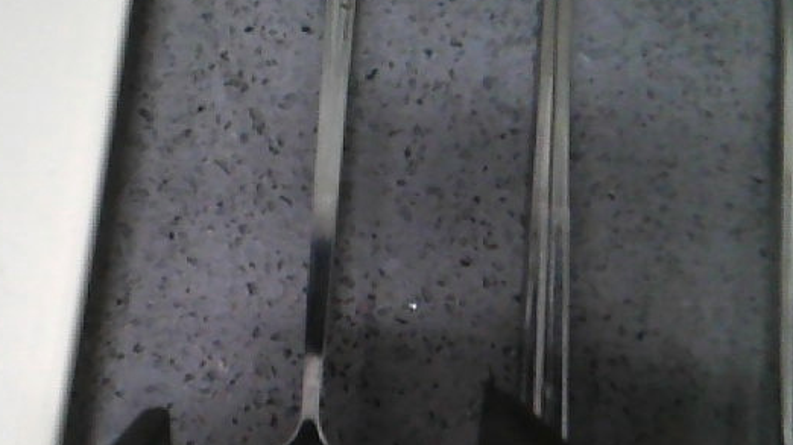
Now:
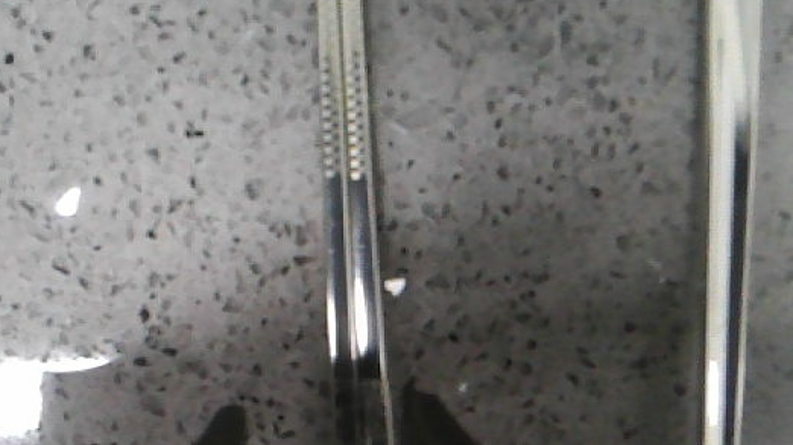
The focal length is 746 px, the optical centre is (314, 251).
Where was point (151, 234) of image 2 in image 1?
[419, 101]
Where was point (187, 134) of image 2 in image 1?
[451, 43]
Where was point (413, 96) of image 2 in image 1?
[596, 40]
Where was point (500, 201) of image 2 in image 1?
[647, 111]
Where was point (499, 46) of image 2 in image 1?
[651, 18]
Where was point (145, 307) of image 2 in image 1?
[409, 147]
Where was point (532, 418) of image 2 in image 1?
[661, 258]
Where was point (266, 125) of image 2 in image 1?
[502, 45]
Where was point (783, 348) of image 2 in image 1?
out of view
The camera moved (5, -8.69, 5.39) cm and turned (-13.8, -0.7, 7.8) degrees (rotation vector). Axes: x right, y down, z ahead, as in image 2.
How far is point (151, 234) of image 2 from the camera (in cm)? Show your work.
Match in image 1: (419, 101)
Lens distortion: small
Without the rotation = (419, 101) rotated by (13.8, 0.7, -7.8) degrees = (402, -115)
Parallax in y = -115 − 234 = -349 px
Pixels from centre = -115 − 251 = -366 px
Depth = (focal length × move down − pixels from centre × move ahead) / parallax = (746 × (-8.69) − (-366) × 5.39) / (-349) = (-6482.74 − (-1972.74)) / (-349) = -4510 / (-349) = 12.9 cm
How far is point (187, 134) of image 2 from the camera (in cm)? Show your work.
Match in image 1: (451, 43)
Lens distortion: small
Without the rotation = (451, 43) rotated by (13.8, 0.7, -7.8) degrees = (430, -189)
Parallax in y = -189 − 134 = -323 px
Pixels from centre = -189 − 251 = -440 px
Depth = (focal length × move down − pixels from centre × move ahead) / parallax = (746 × (-8.69) − (-440) × 5.39) / (-323) = (-6482.74 − (-2371.6)) / (-323) = -4111.14 / (-323) = 12.7 cm
